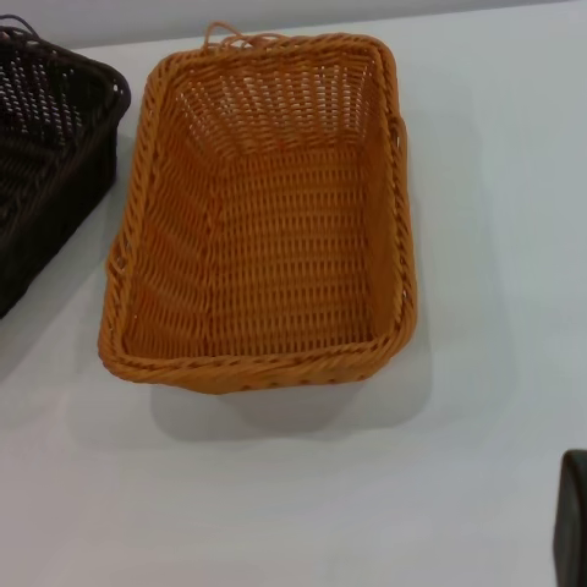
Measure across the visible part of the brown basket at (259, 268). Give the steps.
Physical span ≈ 19.8 cm
Opposite edges: (129, 200), (410, 225)
Span in pixels = √((410 − 129)² + (225 − 200)²) = 282 px
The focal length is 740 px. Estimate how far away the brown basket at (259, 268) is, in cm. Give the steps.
Depth = focal length × physical span ÷ span in pixels = 740 × 19.8 ÷ 282 = 52.0 cm
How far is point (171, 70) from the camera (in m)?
0.59
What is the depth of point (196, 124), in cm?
62.1
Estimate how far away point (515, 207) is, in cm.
60.1
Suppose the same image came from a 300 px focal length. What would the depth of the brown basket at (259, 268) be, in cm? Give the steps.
Depth = focal length × physical span ÷ span in pixels = 300 × 19.8 ÷ 282 = 21.1 cm
